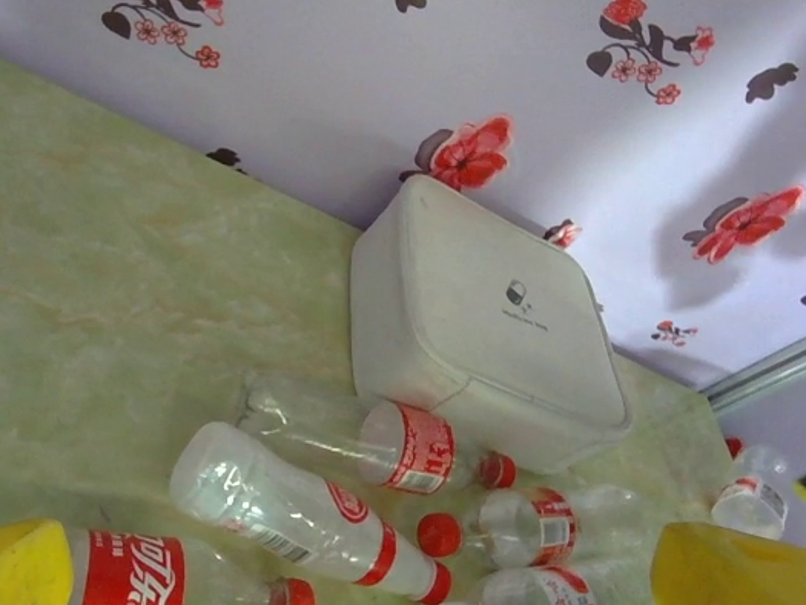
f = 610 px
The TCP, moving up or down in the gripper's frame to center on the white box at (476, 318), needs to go 166 mm down.
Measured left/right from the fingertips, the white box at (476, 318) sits 93 mm to the right.
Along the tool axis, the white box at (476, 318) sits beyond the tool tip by 371 mm.
